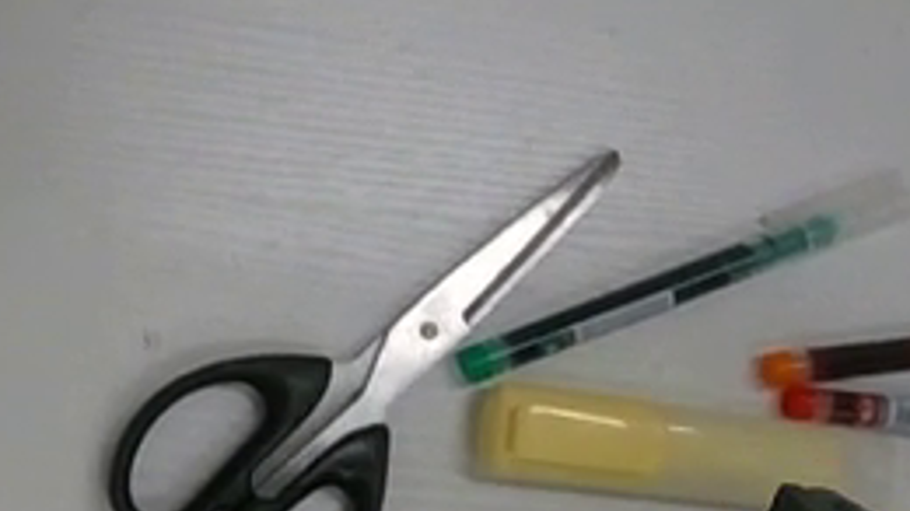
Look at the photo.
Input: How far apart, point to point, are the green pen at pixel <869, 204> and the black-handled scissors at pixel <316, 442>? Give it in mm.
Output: 173
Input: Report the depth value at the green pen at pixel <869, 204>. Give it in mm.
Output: 383
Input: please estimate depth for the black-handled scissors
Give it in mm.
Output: 329
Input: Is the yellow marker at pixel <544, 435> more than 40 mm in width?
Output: no
